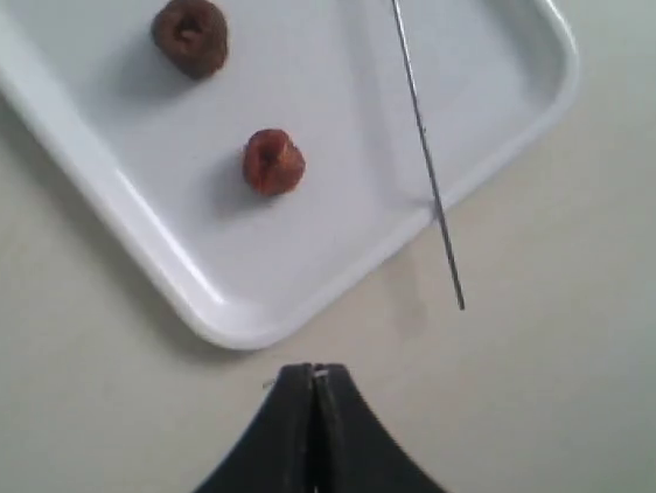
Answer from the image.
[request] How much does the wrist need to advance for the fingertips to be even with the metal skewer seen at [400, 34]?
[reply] 0.147 meters
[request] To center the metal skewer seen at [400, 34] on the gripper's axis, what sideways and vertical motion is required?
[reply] 0.036 meters to the right; 0.073 meters up
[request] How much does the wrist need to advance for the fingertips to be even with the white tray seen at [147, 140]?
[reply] 0.131 meters
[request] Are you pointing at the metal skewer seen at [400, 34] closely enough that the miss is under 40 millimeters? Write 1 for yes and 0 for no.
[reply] 0
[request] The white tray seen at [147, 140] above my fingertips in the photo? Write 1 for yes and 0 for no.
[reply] 1
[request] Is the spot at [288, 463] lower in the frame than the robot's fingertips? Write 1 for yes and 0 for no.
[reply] 1
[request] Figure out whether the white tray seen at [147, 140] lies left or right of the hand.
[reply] left
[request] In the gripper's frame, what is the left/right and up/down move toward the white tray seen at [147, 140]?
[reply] 0.065 meters to the left; 0.034 meters up
